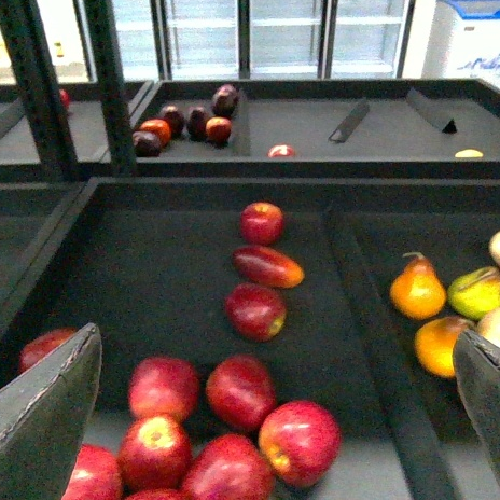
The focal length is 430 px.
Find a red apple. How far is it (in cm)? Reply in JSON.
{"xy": [300, 440], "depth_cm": 43.6}
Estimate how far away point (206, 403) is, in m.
0.534
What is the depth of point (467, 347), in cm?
9.5
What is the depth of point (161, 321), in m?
0.670
